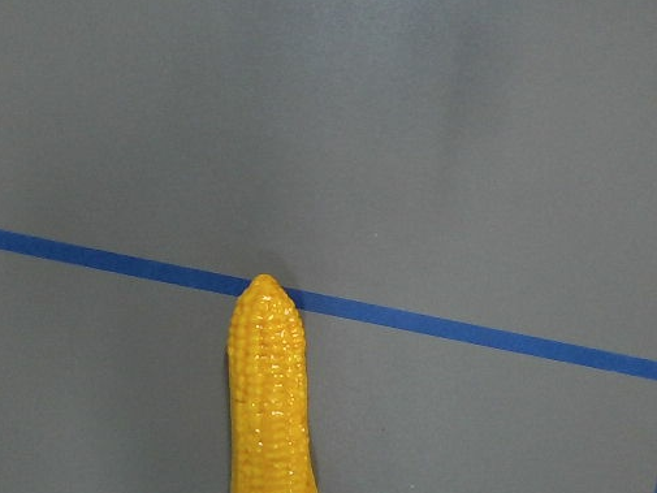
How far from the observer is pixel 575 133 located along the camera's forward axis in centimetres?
30.4

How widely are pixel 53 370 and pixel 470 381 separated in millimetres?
212

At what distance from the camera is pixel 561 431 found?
1.034 feet

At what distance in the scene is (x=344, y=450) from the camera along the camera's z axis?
1.025 ft

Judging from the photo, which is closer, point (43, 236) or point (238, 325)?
point (238, 325)

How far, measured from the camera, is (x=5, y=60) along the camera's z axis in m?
0.292

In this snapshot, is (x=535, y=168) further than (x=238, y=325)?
Yes

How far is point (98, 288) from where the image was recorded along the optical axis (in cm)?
30.1

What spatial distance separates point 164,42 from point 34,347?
0.546ft

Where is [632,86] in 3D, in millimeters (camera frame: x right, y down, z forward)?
(154, -81, 304)

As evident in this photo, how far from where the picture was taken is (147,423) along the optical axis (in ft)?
1.008

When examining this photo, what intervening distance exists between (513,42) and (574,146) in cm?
6.1

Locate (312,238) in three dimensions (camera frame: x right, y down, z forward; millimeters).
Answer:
(-8, -4, 303)

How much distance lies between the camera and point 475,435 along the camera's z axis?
1.030 ft

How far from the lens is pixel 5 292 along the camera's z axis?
0.300 m

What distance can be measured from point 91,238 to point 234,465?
131mm

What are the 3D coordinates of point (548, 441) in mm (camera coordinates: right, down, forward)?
(115, 102, 316)

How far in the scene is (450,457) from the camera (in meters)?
0.315

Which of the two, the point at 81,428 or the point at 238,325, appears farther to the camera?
the point at 81,428

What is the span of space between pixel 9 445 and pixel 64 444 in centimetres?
2.8

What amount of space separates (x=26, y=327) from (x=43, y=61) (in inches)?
5.21
